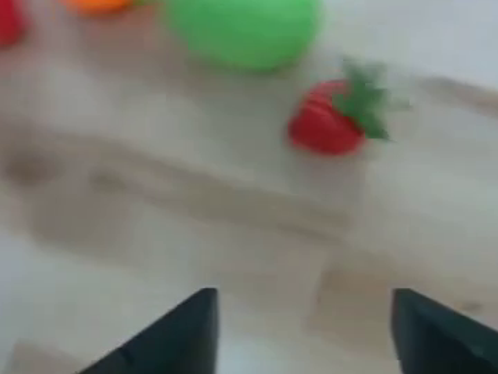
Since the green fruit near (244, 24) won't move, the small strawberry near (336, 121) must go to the left in the image to meet it.
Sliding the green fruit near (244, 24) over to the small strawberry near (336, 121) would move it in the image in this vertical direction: down.
